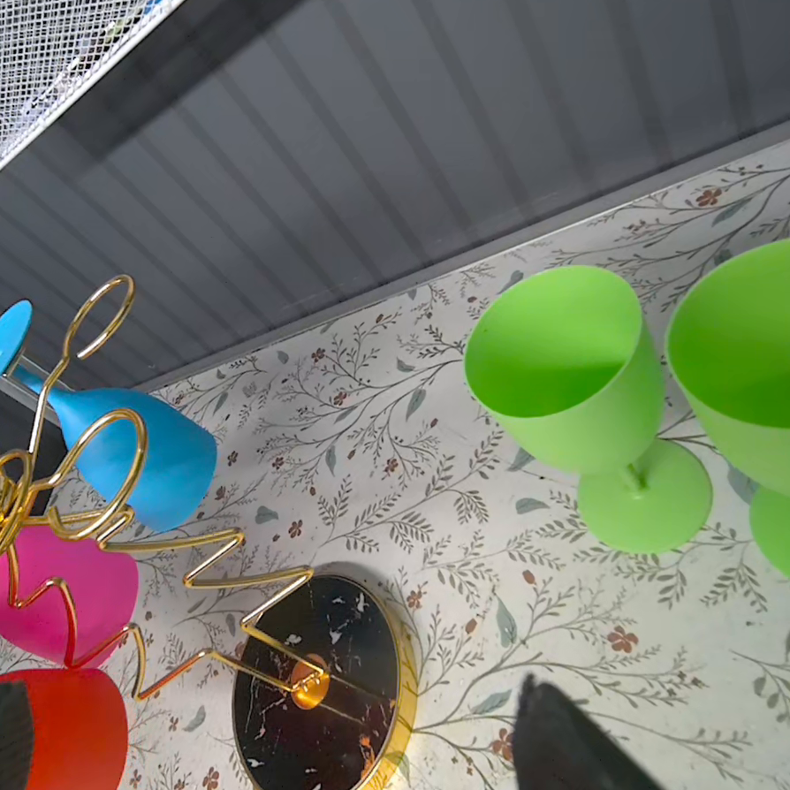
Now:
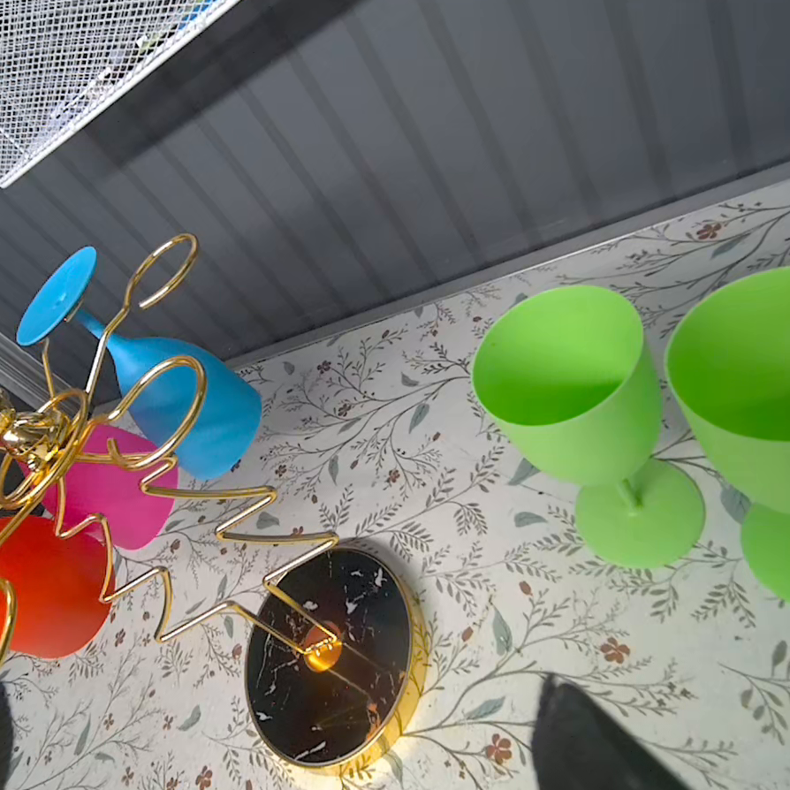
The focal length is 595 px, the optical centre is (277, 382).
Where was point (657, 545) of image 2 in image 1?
[664, 529]
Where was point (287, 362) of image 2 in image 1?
[281, 351]
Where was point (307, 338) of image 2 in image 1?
[300, 326]
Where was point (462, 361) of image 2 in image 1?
[458, 344]
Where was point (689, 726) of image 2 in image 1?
[701, 717]
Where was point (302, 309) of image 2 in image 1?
[294, 297]
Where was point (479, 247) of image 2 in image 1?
[472, 225]
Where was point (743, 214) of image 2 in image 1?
[744, 177]
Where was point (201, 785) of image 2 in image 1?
[209, 786]
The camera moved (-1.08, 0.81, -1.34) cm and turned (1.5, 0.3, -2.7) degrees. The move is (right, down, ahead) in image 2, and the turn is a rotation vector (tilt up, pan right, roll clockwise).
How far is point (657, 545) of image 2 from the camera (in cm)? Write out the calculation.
Same point in image 1: (664, 529)
Lens distortion: small, but non-square pixels can throw off triangulation
Estimated depth ~ 37.3 cm
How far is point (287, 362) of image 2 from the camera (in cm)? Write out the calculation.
Same point in image 1: (281, 351)
Lens distortion: small
Corrected for the turn = (281, 351) rotated by (-1.5, -0.3, 2.7) degrees = (279, 367)
Shift in x = 279 - 287 = -8 px, too small to triangulate
Estimated depth ~ 73.8 cm
